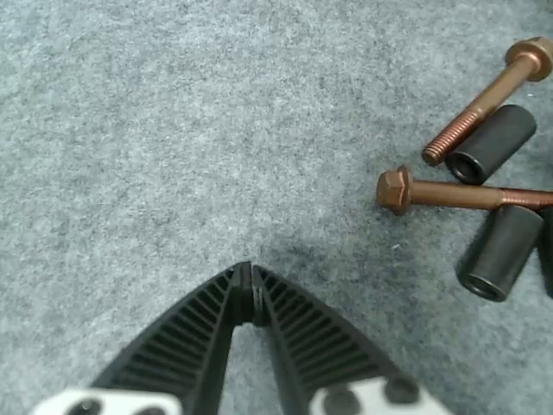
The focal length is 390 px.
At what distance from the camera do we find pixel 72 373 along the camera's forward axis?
0.149 m

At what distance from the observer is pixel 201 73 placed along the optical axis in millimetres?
191

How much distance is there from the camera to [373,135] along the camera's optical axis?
0.176 m

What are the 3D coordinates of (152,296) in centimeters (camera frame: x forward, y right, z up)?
(15.7, -4.9, -3.6)

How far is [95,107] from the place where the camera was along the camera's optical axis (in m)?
0.186

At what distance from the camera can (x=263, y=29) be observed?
0.198m

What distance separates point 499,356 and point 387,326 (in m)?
0.042

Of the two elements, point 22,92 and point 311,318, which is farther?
point 22,92

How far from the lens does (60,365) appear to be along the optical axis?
0.151 metres

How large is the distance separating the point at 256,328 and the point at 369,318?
0.044 m

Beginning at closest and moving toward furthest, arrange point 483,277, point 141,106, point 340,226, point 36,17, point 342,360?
point 342,360, point 483,277, point 340,226, point 141,106, point 36,17

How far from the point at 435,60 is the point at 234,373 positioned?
0.548 ft

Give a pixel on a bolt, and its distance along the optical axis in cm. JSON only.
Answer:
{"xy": [458, 194], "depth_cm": 15.5}

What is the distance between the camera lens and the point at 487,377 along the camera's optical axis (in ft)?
0.472

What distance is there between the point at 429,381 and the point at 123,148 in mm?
159

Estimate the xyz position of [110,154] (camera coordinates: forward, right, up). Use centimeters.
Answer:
(17.8, -7.5, 2.4)

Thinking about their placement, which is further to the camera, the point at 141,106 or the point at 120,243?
the point at 141,106

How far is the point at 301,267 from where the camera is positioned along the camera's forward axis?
159 millimetres
